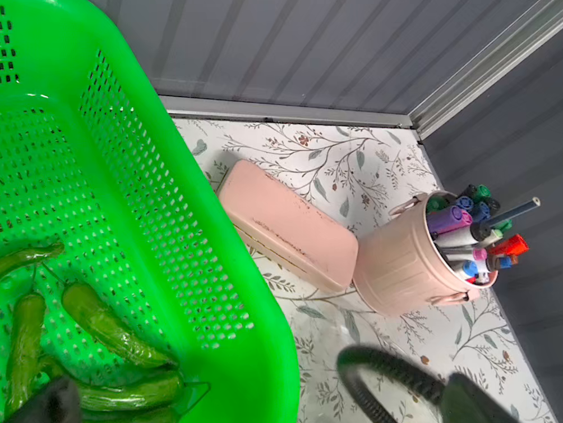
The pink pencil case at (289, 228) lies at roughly 38 cm from the camera.
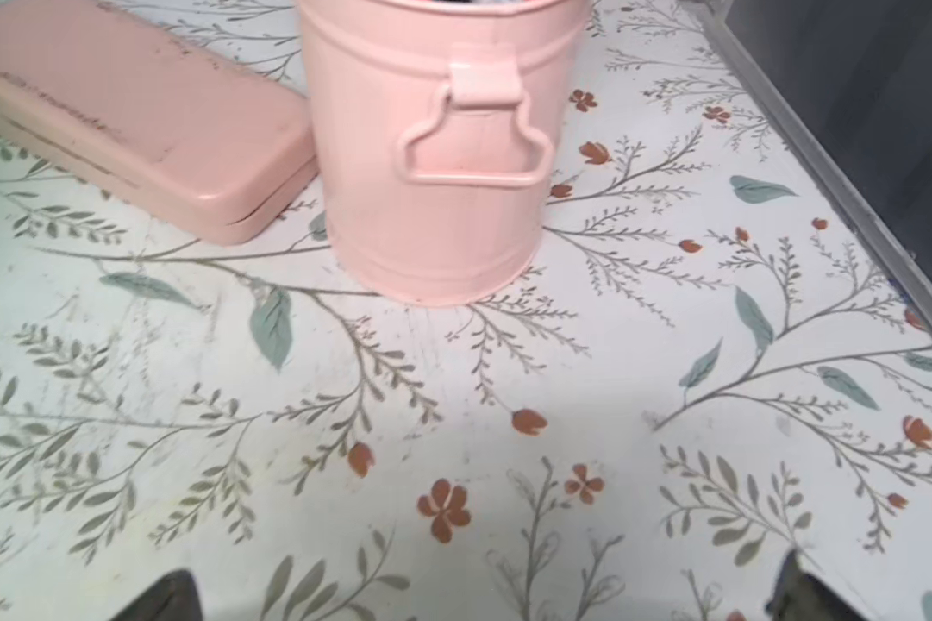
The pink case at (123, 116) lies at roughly 23 cm from the camera.
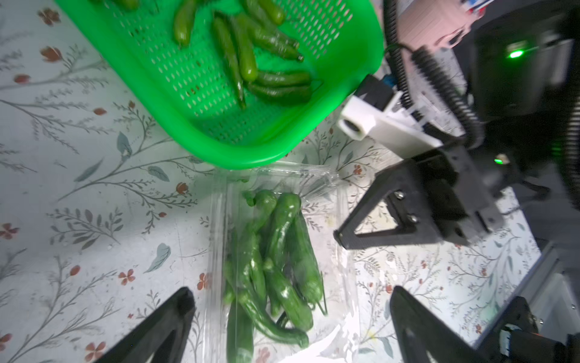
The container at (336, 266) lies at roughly 27 cm from the camera.
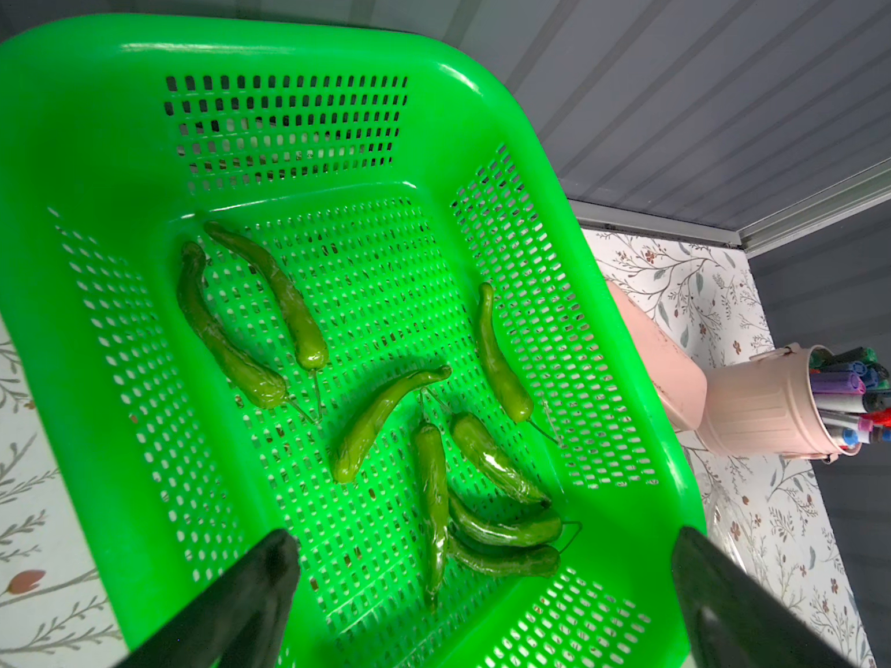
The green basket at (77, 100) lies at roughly 15 cm from the camera.
